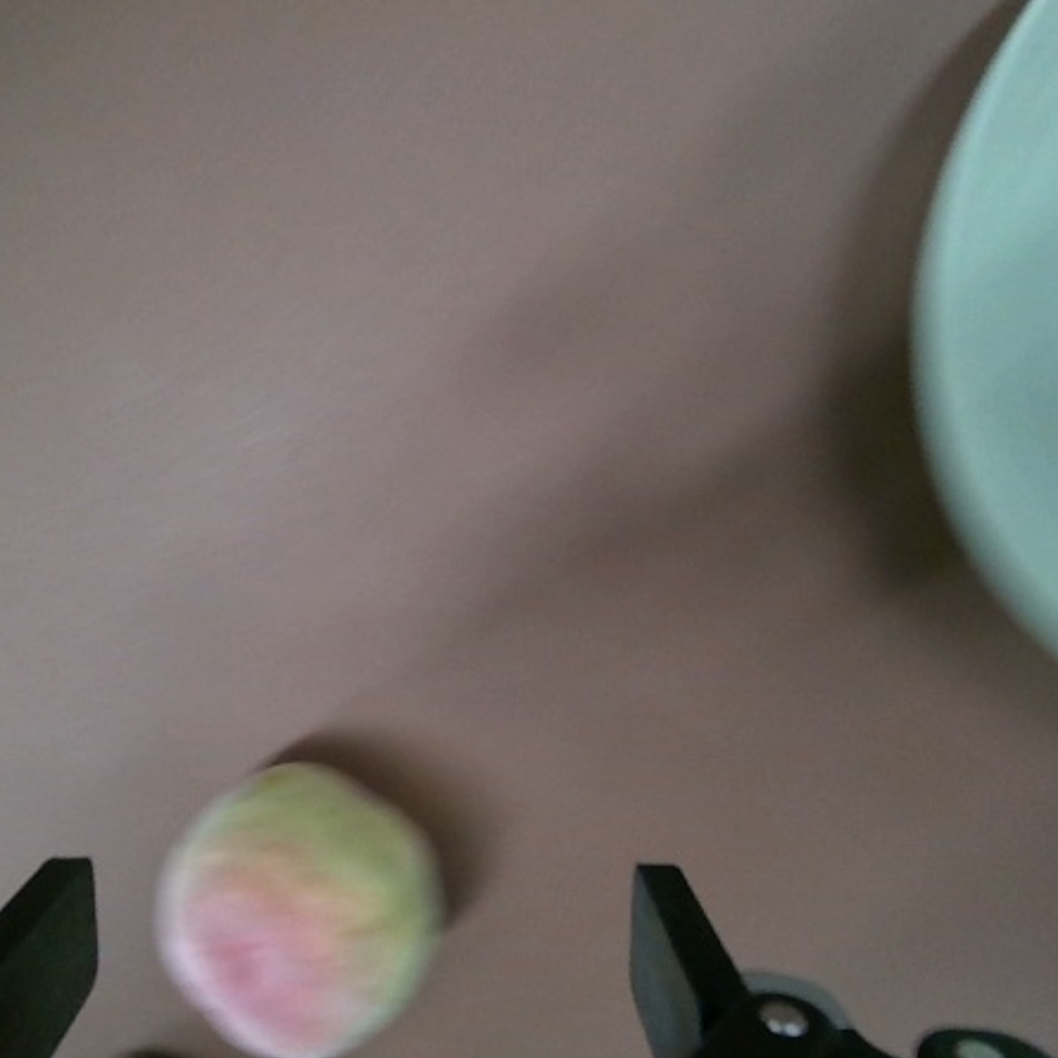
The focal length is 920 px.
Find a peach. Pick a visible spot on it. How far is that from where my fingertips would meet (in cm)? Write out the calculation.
Where the fingertips would meet: at (373, 885), depth ~ 16.4 cm
Peach: at (300, 909), depth ~ 23.8 cm
Forward = object depth - fingertip depth = 23.8 - 16.4 = 7.4 cm
Right of the fingertips ~ -2.4 cm
Down from the fingertips ~ 3.3 cm
Distance = sqrt(forward**2 + right**2 + down**2) = sqrt(7.4**2 + (-2.4)**2 + 3.3**2) = 8.5 cm
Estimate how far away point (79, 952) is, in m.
0.143
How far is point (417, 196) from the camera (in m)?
0.251
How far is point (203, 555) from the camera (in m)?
0.284
